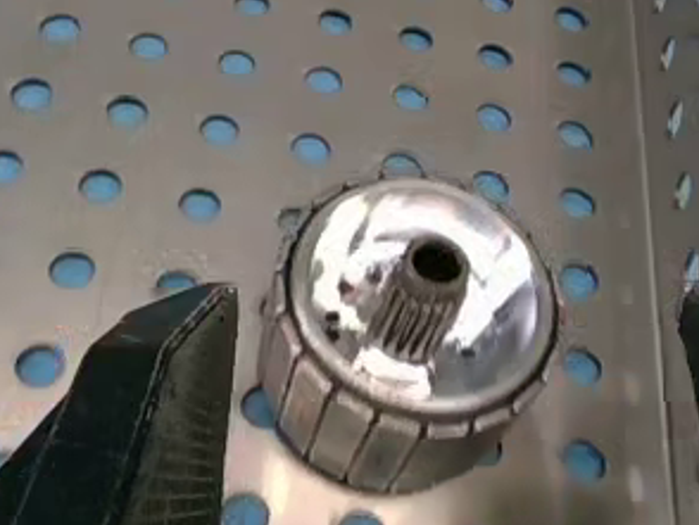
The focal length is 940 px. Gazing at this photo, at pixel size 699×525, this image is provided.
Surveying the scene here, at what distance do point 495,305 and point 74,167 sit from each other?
6.9 cm

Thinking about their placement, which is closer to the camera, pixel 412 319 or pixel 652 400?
pixel 412 319

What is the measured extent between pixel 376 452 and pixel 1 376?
51 millimetres

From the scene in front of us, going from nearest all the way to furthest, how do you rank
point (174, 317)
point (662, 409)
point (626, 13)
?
point (174, 317), point (662, 409), point (626, 13)

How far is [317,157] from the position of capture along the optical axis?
0.154 m

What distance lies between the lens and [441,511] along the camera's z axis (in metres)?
0.125

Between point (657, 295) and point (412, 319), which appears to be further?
point (657, 295)

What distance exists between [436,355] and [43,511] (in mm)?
56

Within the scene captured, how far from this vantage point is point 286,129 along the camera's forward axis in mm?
154

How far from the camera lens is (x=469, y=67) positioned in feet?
0.558

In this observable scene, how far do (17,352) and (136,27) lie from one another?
63mm

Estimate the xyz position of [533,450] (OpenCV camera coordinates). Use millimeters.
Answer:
(26, 26, 133)

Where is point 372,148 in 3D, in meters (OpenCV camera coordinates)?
(0.004, -0.019, 0.156)

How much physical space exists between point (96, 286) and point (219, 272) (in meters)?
0.018

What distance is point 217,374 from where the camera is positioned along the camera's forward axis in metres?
0.109

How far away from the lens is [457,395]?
0.363 ft

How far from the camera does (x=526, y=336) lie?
0.377 ft

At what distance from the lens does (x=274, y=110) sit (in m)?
0.155

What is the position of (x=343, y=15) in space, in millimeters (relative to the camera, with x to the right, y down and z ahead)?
(-1, -46, 171)

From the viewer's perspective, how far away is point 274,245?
144 mm

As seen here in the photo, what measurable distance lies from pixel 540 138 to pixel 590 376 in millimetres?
45

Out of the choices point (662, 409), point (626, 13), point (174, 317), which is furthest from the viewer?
point (626, 13)

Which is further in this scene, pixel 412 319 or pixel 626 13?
pixel 626 13
